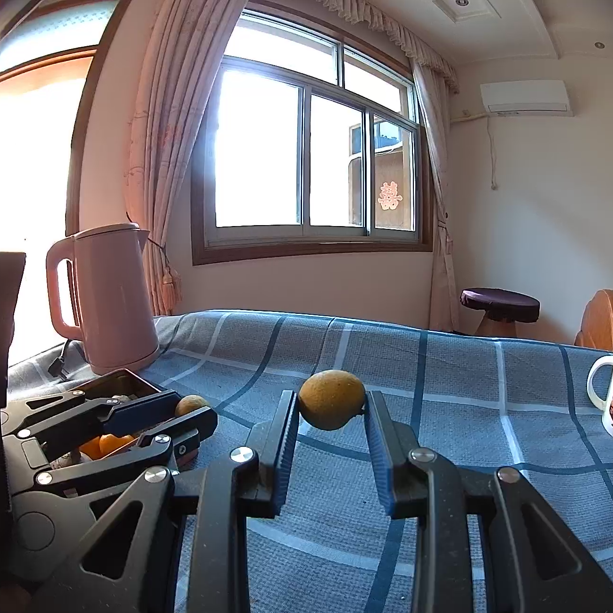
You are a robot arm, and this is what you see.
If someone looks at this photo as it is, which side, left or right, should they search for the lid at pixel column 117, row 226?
left

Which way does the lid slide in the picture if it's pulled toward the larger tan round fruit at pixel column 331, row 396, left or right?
right

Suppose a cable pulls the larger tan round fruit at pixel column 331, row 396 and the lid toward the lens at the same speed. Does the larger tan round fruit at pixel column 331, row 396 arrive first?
yes

